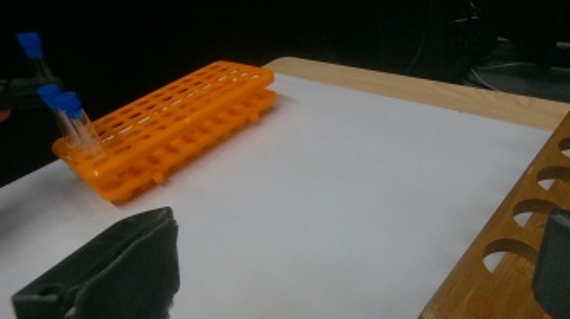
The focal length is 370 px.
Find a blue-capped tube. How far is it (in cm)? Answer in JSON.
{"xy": [66, 99], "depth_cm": 30.8}
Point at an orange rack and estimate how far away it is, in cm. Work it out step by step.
Location: (165, 128)
Opposite edges: (81, 176), (273, 75)
Size in the image = sqrt((273 - 81)^2 + (176 - 75)^2) = 217 px
Actual size ≈ 23.7 cm
Distance = focal length * actual size / size in the image = 370 * 23.7 / 217 = 40.4 cm
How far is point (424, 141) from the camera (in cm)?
36.6
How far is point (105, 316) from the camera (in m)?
0.061
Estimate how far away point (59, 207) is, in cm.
39.3
